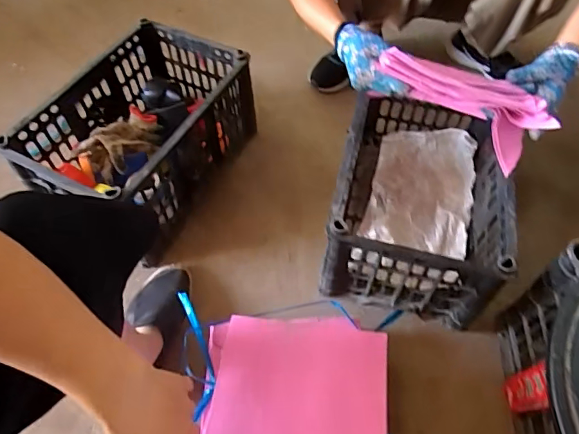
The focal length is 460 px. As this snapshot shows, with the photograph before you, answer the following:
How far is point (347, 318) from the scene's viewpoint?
73.3cm

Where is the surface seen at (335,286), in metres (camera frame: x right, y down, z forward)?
(0.079, 0.115, 0.799)

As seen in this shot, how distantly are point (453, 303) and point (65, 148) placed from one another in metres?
0.75

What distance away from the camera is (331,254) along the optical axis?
69.9 cm

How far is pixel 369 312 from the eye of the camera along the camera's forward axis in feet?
2.67

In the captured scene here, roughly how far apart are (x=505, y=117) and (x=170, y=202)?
1.887 feet

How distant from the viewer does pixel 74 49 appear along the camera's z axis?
1.27 m

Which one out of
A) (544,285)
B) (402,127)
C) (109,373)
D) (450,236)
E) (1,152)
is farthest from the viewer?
(402,127)

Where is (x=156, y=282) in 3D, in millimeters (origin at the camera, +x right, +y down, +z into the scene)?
(-230, 110, 813)

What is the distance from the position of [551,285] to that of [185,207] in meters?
0.64

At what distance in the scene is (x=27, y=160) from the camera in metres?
0.74

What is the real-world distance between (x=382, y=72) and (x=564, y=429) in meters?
0.45

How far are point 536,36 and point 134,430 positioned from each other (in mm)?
997

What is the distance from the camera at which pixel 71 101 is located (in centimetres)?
84.9

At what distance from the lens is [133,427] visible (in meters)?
0.39

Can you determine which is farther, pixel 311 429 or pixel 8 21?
pixel 8 21

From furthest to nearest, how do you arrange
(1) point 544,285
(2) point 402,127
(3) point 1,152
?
(2) point 402,127, (3) point 1,152, (1) point 544,285

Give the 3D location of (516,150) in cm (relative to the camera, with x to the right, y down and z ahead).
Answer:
(30.6, -9.1, 60.9)

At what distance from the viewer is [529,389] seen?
2.201 feet

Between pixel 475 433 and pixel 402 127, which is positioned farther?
pixel 402 127

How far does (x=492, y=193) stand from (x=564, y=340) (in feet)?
1.05

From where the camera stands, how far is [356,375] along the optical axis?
67.8 cm
